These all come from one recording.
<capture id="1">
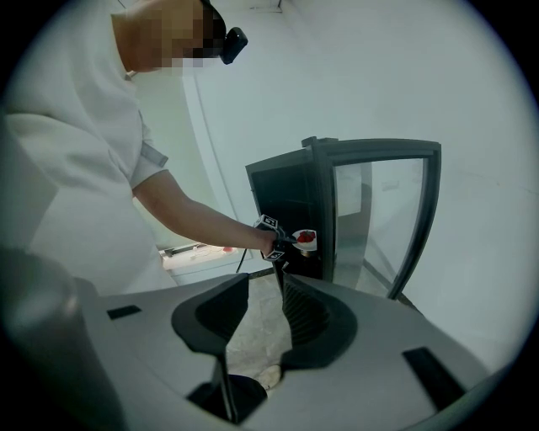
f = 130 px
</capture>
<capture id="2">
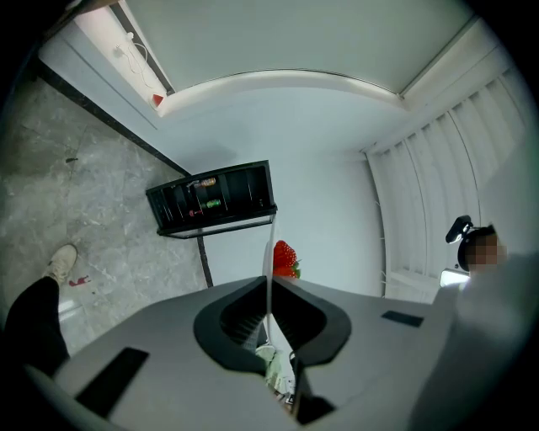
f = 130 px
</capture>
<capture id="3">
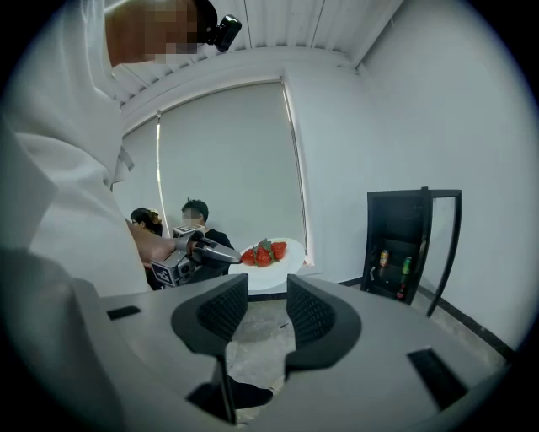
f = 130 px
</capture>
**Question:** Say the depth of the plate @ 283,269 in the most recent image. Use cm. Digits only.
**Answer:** 23.3

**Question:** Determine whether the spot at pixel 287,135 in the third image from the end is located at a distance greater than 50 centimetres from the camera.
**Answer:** Yes

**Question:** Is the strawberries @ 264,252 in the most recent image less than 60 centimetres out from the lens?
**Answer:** Yes

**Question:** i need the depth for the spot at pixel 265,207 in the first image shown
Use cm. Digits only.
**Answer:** 58.4

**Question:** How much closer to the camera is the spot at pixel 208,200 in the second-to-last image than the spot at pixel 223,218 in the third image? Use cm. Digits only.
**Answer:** 24.4

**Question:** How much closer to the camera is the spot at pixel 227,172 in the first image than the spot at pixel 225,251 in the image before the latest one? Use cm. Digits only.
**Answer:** 66.6

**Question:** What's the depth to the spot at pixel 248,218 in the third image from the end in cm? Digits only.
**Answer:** 104.7

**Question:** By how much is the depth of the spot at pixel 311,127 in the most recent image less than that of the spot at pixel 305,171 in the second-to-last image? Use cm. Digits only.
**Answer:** 56.9

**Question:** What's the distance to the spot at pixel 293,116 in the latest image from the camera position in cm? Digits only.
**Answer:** 116.1

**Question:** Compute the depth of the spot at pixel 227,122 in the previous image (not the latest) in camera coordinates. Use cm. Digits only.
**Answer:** 84.9

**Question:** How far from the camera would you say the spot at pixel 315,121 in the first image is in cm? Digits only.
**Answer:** 84.1

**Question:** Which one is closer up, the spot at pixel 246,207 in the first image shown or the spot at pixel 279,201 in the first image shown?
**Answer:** spot at pixel 279,201 in the first image shown

